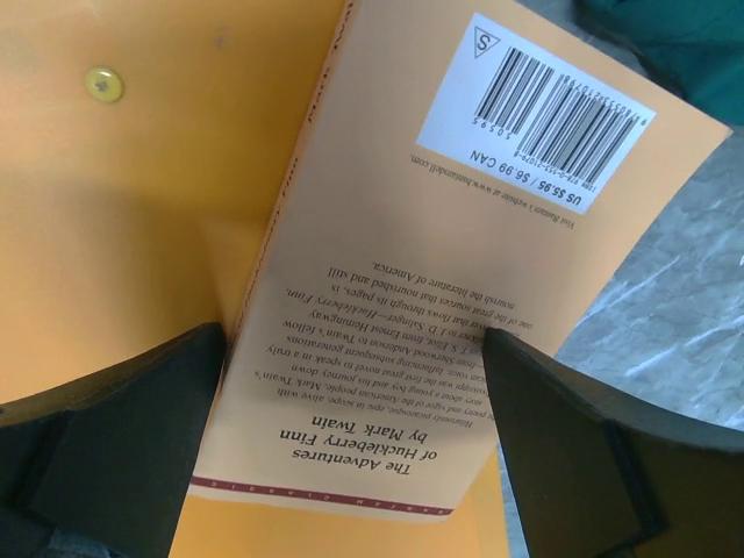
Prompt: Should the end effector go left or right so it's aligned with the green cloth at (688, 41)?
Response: right

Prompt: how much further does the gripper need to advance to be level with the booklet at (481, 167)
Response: 1.8 centimetres

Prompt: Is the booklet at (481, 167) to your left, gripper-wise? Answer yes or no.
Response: no

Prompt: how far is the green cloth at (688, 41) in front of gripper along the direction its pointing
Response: 4.2 centimetres

